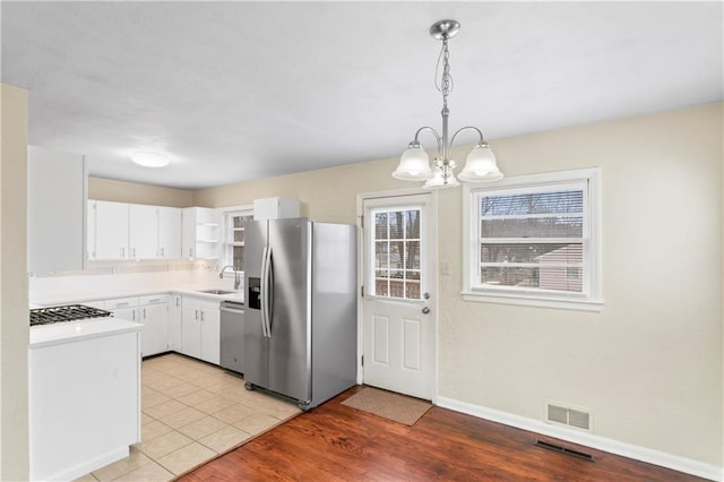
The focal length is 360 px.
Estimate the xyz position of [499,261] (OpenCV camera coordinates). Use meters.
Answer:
(1.21, 0.18, 3.16)

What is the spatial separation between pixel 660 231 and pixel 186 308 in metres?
5.17

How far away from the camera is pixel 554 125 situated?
2.74 m

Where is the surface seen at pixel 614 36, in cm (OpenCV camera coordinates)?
(113, -91, 160)

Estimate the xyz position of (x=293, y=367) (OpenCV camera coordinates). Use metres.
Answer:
(-0.65, 1.20, 3.40)

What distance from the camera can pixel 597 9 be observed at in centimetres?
142

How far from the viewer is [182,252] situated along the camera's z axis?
545 centimetres

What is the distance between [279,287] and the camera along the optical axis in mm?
3510

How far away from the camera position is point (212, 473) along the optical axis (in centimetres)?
237

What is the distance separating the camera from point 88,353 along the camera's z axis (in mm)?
2387

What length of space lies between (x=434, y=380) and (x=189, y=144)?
125 inches

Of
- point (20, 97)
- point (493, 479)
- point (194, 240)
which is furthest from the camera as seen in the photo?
point (194, 240)

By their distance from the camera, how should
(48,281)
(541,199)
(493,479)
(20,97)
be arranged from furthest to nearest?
(48,281)
(541,199)
(493,479)
(20,97)

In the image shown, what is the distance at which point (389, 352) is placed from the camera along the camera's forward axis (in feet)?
12.3

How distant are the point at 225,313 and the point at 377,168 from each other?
2.48 m

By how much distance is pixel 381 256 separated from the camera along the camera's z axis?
12.8 ft

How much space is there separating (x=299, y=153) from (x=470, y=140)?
1629 millimetres

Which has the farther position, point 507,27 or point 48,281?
point 48,281

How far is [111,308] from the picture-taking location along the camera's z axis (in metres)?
4.41

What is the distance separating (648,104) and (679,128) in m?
0.31

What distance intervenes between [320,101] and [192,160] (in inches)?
85.3

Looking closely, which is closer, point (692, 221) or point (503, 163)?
point (692, 221)

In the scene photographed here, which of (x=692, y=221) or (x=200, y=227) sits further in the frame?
(x=200, y=227)
